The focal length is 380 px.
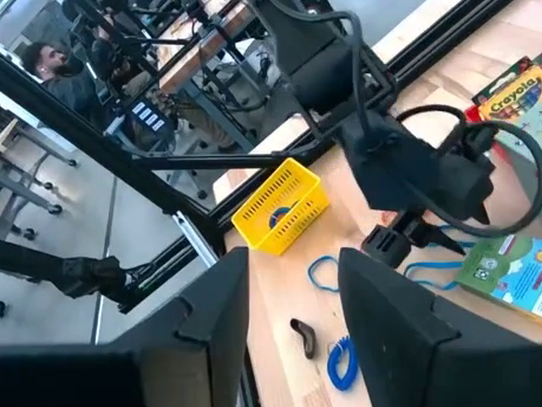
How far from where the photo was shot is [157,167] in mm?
662

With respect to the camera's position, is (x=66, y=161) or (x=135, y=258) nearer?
(x=135, y=258)

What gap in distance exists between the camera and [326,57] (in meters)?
0.333

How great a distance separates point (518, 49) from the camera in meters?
0.570

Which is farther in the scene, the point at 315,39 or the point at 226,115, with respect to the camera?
the point at 226,115

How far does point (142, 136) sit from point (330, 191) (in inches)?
64.82

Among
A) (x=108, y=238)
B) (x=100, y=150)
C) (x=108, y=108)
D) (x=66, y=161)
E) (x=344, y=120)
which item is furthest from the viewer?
(x=66, y=161)

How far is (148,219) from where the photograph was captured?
9.782 ft

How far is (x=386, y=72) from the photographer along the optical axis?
0.329 metres

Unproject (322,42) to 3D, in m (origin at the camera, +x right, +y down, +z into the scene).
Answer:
(0.046, -0.142, 0.337)

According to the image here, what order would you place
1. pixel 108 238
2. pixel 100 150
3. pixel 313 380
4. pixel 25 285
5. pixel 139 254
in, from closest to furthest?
pixel 313 380
pixel 100 150
pixel 139 254
pixel 108 238
pixel 25 285

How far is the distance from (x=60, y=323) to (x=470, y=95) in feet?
10.724

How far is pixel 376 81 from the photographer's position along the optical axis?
0.332 metres

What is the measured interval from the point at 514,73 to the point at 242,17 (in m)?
1.522

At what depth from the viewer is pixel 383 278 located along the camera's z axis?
0.278ft

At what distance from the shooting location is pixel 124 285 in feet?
2.662

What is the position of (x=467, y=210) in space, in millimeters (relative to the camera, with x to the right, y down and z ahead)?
(168, 5, 331)

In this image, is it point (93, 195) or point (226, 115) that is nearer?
point (226, 115)

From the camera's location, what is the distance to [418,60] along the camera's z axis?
682 mm

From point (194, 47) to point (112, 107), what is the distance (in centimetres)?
53.1

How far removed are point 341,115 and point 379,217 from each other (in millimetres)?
252

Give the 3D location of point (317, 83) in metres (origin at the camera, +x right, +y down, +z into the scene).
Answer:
(0.040, -0.105, 0.337)

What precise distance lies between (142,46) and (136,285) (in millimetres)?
1620
